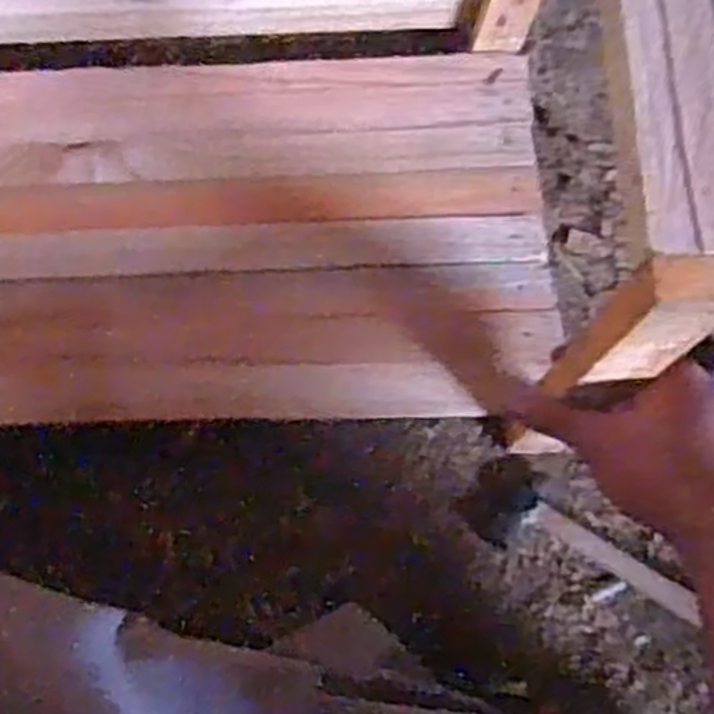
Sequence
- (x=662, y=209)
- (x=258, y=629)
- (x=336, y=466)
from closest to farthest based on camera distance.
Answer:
(x=662, y=209) → (x=258, y=629) → (x=336, y=466)

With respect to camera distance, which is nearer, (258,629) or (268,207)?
(258,629)

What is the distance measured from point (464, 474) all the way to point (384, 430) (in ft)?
0.20

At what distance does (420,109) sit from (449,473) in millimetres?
273

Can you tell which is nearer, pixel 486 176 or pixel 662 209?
pixel 662 209

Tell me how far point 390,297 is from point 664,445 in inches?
9.93

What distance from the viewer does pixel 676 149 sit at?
1.487 feet

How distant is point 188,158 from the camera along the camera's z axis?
70.2cm

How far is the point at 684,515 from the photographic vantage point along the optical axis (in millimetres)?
491

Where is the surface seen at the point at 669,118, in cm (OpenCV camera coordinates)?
(13.2, -10.5, 45.7)

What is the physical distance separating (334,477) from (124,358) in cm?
17.3

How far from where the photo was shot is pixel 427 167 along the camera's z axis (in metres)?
0.73

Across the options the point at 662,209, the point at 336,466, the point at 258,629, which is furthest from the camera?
the point at 336,466

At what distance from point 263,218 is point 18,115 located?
0.658ft

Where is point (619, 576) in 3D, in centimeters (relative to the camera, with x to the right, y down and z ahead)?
(17.0, 14.9, 68.6)

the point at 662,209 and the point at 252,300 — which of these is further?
the point at 252,300

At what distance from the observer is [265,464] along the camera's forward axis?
0.68 meters

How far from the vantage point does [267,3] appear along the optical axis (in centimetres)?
70.6

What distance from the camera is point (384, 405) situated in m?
0.69

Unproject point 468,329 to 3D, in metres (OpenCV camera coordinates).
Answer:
(0.074, -0.019, 0.701)

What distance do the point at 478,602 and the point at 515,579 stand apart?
31 millimetres

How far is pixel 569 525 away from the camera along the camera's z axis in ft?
2.27

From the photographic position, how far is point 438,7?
0.76m
